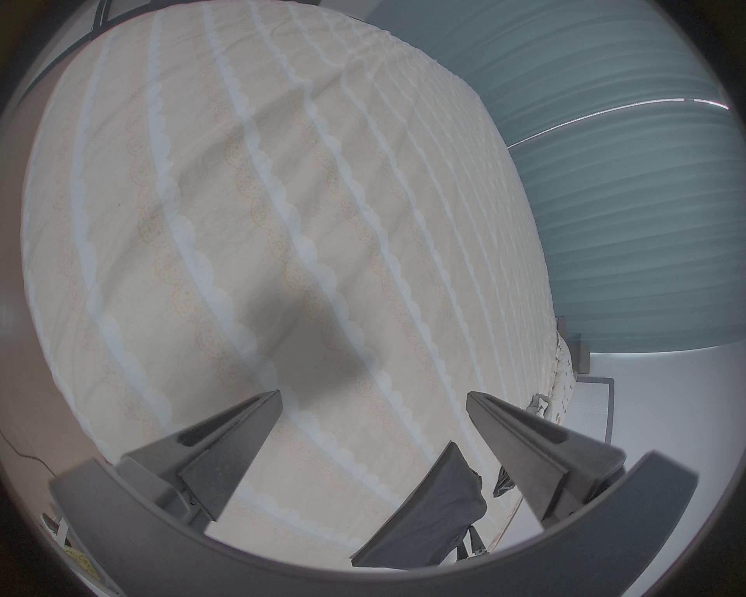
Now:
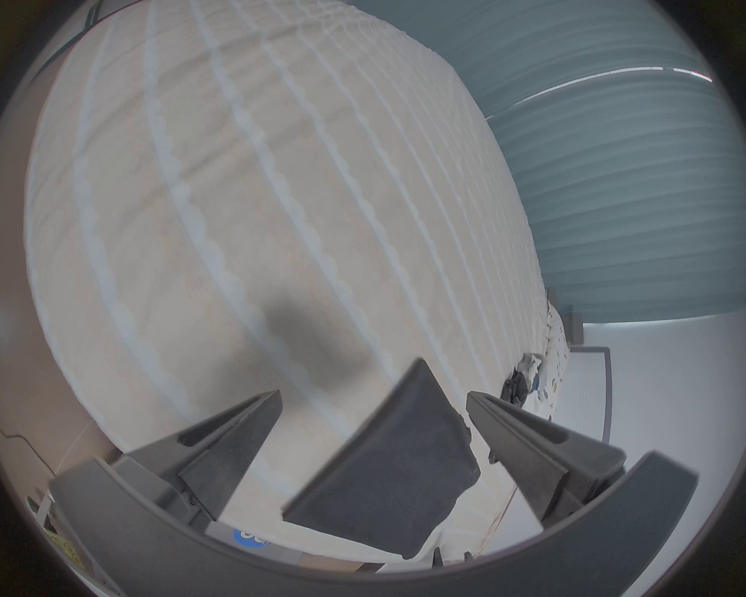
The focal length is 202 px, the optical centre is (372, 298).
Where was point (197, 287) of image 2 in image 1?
[297, 446]
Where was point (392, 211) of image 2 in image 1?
[443, 323]
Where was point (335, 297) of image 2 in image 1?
[398, 419]
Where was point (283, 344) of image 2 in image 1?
[362, 464]
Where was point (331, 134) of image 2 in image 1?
[395, 252]
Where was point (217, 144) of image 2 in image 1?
[286, 297]
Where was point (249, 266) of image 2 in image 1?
[337, 420]
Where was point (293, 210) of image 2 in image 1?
[369, 358]
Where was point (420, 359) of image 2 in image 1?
[451, 440]
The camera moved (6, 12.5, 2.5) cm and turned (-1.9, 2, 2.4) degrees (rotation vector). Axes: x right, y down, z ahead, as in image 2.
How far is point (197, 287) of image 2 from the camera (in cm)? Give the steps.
In image 1: (297, 446)
Lens distortion: too large to triangulate
Estimated depth ≈ 11.1 cm
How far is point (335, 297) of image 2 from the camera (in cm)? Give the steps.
In image 1: (398, 419)
Lens distortion: too large to triangulate
Estimated depth ≈ 17.9 cm
